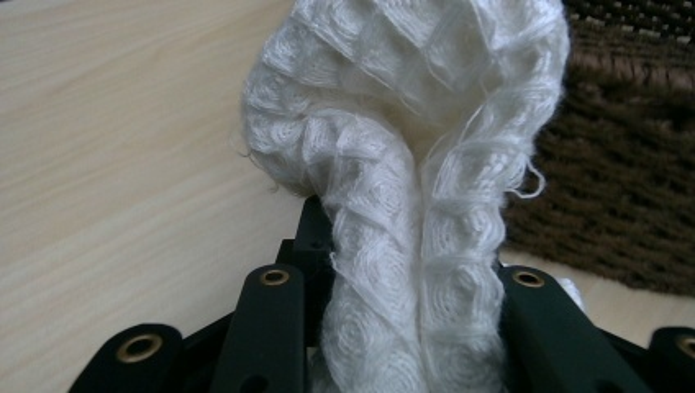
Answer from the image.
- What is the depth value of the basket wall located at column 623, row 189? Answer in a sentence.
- The camera is 0.142 meters from the basket wall located at column 623, row 189.
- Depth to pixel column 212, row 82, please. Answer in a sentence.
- Its depth is about 0.249 meters.
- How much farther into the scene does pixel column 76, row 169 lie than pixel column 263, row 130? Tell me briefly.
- By about 0.114 meters.
